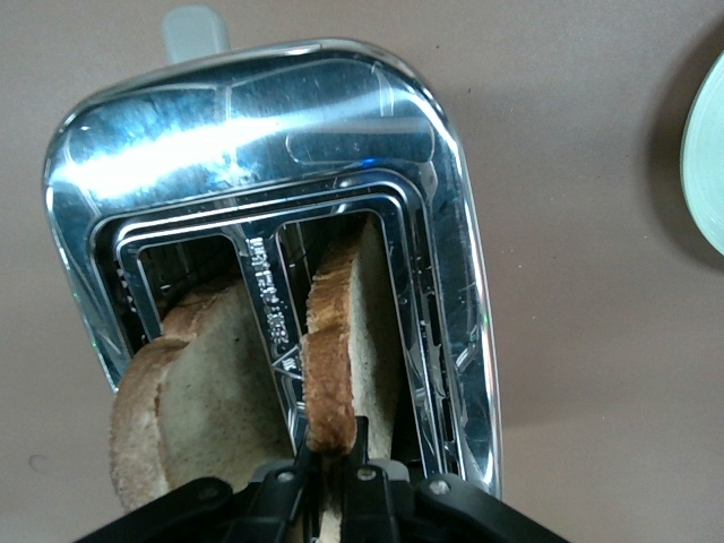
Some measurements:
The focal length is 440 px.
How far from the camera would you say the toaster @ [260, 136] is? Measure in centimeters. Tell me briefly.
Looks like 13.7cm.

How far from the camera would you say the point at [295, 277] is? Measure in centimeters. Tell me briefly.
Looks like 15.9cm.

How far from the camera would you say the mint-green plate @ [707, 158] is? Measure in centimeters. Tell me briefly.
Looks like 28.9cm.

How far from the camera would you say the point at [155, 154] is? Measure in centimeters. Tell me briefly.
Looks like 14.1cm.

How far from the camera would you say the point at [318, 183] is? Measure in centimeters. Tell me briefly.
Looks like 14.1cm.

